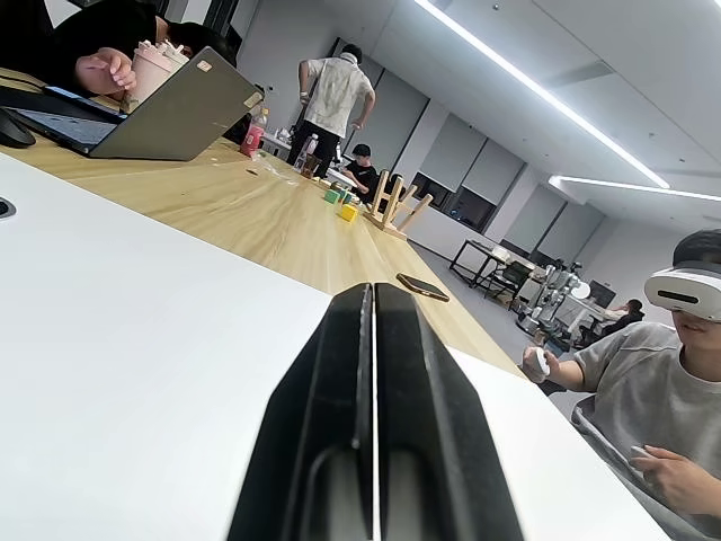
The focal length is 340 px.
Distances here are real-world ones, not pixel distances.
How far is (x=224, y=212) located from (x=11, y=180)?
0.968ft

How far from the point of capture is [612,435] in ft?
2.650

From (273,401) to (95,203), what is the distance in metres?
0.421

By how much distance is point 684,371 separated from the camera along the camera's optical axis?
74.3 cm

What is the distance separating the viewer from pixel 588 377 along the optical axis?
915 mm

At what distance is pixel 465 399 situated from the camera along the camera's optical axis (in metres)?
0.063

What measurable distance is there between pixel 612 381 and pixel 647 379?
0.246 feet

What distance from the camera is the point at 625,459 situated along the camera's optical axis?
76.5cm

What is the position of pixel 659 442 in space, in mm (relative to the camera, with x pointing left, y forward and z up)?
(-642, 737, -342)

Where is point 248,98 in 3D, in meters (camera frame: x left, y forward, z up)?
(0.237, 0.700, 0.381)

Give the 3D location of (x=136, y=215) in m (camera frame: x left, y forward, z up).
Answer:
(0.259, 0.390, 0.079)

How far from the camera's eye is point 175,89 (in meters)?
0.500

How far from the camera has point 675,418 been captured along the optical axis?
0.733m

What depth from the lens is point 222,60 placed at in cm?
51.7

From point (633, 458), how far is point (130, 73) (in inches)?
57.57

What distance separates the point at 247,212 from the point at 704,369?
1005mm

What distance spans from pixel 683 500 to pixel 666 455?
0.084 m

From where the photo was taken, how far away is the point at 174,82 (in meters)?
0.484
